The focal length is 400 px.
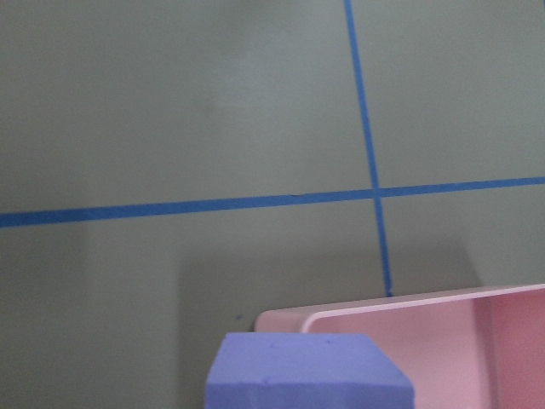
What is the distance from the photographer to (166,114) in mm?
345

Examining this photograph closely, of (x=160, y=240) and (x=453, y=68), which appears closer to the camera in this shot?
(x=160, y=240)

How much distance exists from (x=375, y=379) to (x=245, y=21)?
0.352m

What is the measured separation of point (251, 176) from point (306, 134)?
0.254 feet

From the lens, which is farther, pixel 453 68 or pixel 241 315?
pixel 453 68

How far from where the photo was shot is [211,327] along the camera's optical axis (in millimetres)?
335

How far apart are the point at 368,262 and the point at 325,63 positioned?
0.216 metres

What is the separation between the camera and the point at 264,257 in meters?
0.363

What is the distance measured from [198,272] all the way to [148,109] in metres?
0.146

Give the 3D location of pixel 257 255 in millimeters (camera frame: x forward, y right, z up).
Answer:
(360, -14, -45)

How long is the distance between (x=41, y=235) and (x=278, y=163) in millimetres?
209

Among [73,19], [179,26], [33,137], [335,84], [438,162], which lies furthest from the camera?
[438,162]

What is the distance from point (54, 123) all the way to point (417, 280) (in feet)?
1.248

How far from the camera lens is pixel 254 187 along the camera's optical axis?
36.9 centimetres

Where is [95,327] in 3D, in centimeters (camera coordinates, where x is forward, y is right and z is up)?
(29.9, -13.4, -9.2)

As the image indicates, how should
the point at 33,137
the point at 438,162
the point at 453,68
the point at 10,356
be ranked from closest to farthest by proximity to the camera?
the point at 10,356 → the point at 33,137 → the point at 438,162 → the point at 453,68

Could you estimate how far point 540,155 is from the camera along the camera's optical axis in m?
0.553

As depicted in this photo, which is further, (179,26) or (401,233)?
(401,233)

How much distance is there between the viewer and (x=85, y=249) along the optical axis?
0.995ft

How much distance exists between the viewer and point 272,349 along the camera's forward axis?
16.9 centimetres

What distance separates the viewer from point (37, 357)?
0.281 meters

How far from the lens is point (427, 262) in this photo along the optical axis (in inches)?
17.42

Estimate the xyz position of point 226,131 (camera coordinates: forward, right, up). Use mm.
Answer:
(366, -42, 69)
